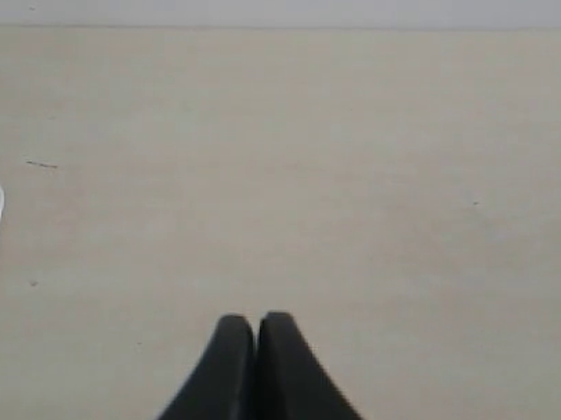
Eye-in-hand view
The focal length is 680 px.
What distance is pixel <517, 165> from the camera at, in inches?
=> Approx. 19.3 in
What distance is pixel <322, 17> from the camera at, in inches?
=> Approx. 25.9 in
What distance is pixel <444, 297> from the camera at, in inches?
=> Approx. 14.9 in
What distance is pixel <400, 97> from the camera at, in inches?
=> Approx. 22.1 in
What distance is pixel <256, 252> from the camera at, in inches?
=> Approx. 15.7 in
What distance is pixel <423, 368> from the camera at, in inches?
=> Approx. 13.3 in
